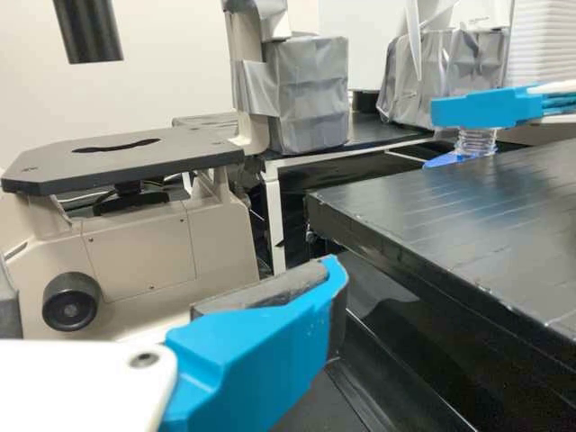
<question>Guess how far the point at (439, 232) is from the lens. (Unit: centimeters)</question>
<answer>20.5</answer>
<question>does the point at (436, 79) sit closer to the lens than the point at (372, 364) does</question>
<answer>no</answer>
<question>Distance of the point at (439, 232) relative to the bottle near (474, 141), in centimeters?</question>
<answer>20.7</answer>
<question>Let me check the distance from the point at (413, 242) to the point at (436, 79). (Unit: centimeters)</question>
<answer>32.6</answer>
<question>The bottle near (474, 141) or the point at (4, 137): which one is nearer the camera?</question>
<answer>bottle near (474, 141)</answer>
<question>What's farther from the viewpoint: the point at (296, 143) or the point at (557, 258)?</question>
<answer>point at (296, 143)</answer>
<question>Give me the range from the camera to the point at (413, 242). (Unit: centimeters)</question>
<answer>19.6</answer>
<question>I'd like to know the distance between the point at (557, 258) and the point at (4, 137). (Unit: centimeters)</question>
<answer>111.4</answer>
